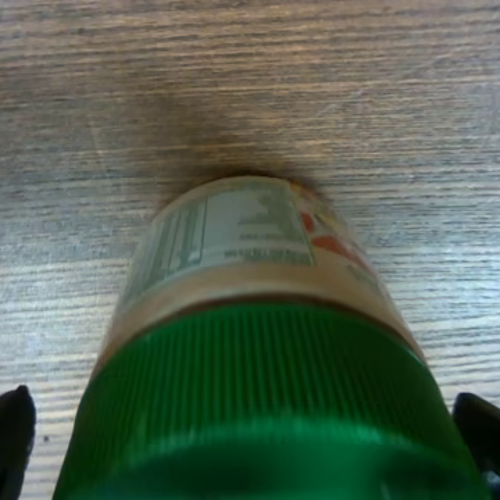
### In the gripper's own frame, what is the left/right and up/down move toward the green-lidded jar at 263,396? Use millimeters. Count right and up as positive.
[+3, +30]

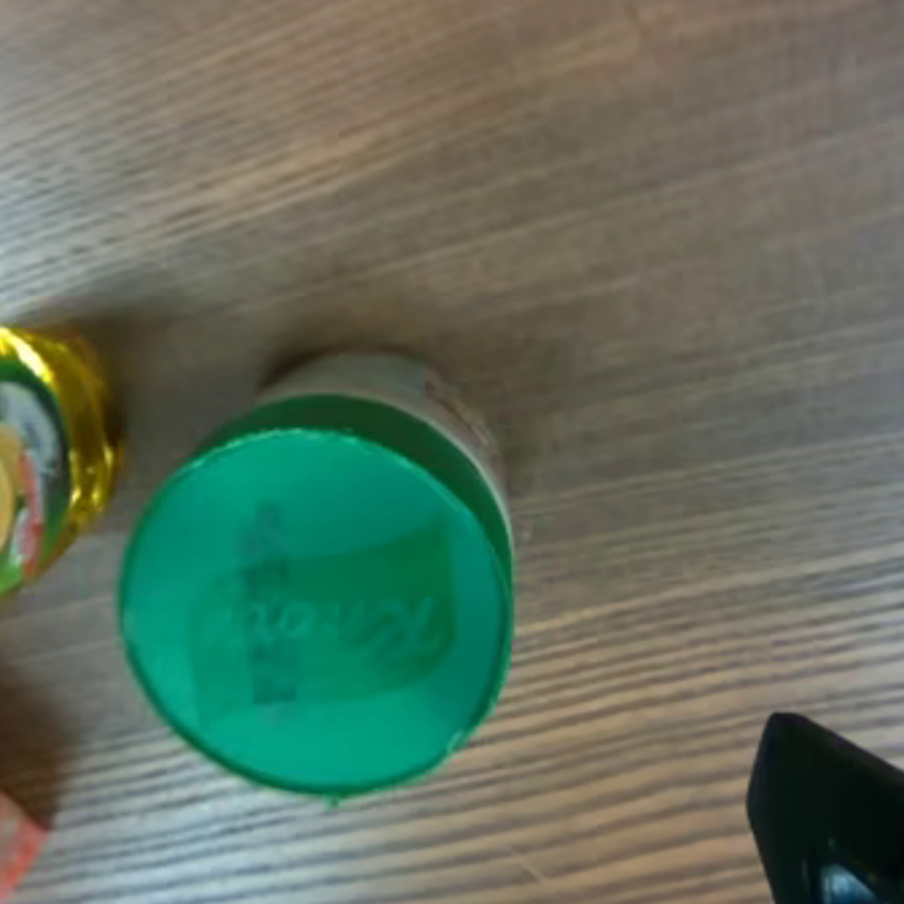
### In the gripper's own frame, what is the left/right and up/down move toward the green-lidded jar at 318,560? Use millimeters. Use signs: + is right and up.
[-2, +0]

